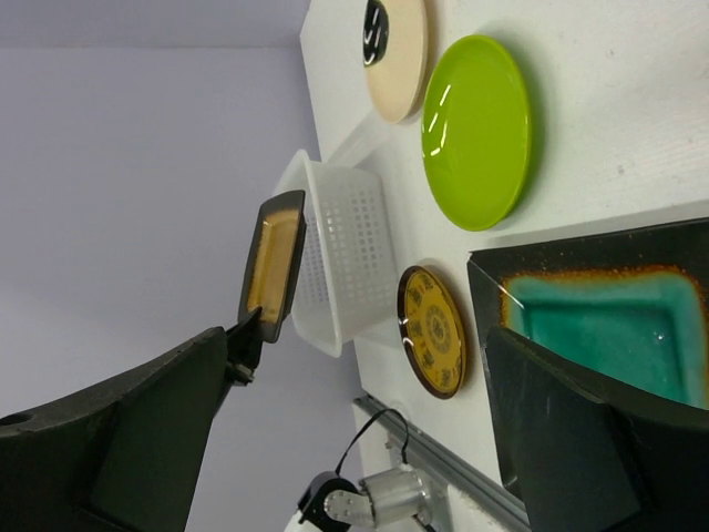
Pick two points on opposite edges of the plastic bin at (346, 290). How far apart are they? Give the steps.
Real size ≈ 21.5 cm
Opposite edges: (327, 164), (349, 339)
Size in pixels = √((349 - 327)² + (339 - 164)²) = 176 px
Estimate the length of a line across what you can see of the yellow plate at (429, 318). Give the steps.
Real size ≈ 14.7 cm
Opposite edges: (415, 266), (448, 397)
Size in pixels = √((448 - 415)² + (397 - 266)²) = 135 px
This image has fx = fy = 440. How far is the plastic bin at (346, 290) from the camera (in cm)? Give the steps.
Depth = focal length · real size / size in pixels = 440 · 21.5 / 176 = 53.8 cm
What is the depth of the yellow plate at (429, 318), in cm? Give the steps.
Depth = focal length · real size / size in pixels = 440 · 14.7 / 135 = 47.9 cm
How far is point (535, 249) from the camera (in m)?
0.29
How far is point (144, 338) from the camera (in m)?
0.79
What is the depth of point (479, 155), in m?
0.36
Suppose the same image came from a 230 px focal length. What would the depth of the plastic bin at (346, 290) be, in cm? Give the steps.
Depth = focal length · real size / size in pixels = 230 · 21.5 / 176 = 28.1 cm
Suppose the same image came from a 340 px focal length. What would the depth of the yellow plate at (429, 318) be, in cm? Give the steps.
Depth = focal length · real size / size in pixels = 340 · 14.7 / 135 = 37.0 cm
